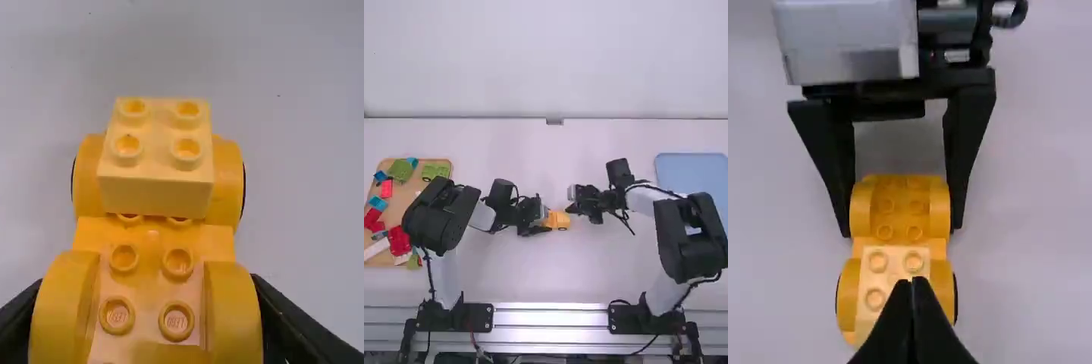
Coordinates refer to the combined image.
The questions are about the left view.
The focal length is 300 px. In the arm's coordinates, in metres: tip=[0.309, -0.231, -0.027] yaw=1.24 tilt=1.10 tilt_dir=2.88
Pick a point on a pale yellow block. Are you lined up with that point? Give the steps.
Pale yellow block: pixel (157, 195)
Spot straight below the gripper: (147, 292)
Gap right in the picture: about 0.006 m
Gap up in the picture: about 0.019 m
Picture right, in the arm's axes = (cos(yaw), sin(yaw)) = (cos(1.24), sin(1.24)) = (0.325, 0.946)
Picture up, in the arm's axes = (-sin(yaw), cos(yaw)) = (-0.946, 0.325)
Move = gap right * picture right + gap up * picture up = 0.006 * (0.325, 0.946) + 0.019 * (-0.946, 0.325) = (-0.016, 0.012) m
Goal = tip + move = (0.309, -0.231) + (-0.016, 0.012) = (0.293, -0.219) m
Distance to move = sqrt((-0.016)^2 + 0.012^2) = 0.02000 m
Lined up (within 0.02 m)? 0.02000 >= 0.02, so no
